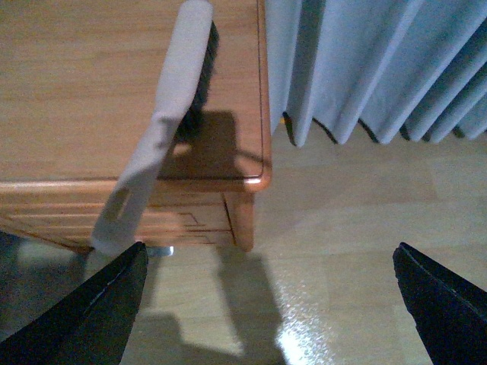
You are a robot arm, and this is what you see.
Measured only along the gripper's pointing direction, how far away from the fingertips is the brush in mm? 207 millimeters
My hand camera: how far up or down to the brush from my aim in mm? 13 millimeters up
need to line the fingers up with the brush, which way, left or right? left
